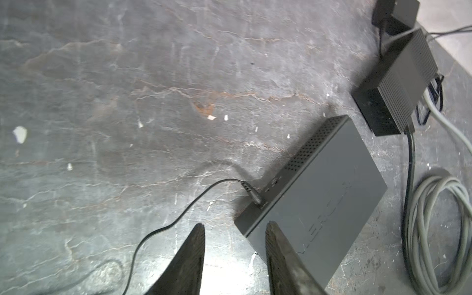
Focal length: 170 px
What move, in inches along the camera axes (x right, y up, z backward), would bring the gripper's fingertips exactly to the switch?
(3.3, -0.4, -2.7)

Estimate where the black barrel plug is relative to the camera in 3D, returning x, y, z in inches with axes x right, y up, z backward.
(0.6, -1.8, -5.9)

